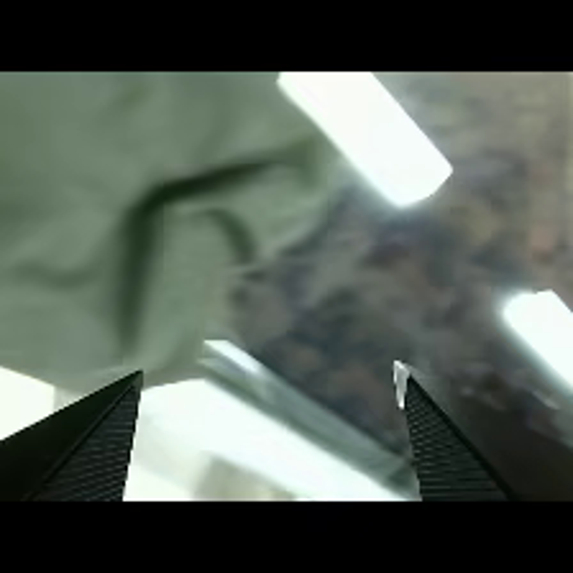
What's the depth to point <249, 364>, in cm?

44.5 centimeters.

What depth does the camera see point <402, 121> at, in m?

0.407 meters.

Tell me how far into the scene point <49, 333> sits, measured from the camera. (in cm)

39.8 centimeters.

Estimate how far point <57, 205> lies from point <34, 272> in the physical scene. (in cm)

4.5 centimeters.

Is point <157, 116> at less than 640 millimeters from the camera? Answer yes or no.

Yes.

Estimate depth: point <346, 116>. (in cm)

39.5 centimeters.

